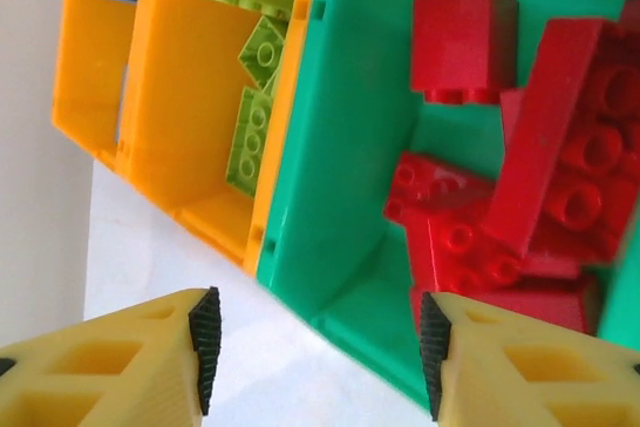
Side of the orange-yellow bin at pixel (167, 49) the gripper is on (as seen in the image): right
Measured against the red lego at pixel (463, 26), the orange-yellow bin at pixel (167, 49) falls to the left in the image.
Relative to the orange-yellow bin at pixel (167, 49), the red lego at pixel (463, 26) in camera depth is closer.
Gripper direction (vertical, image) to get away from the red lego at pixel (463, 26): down.
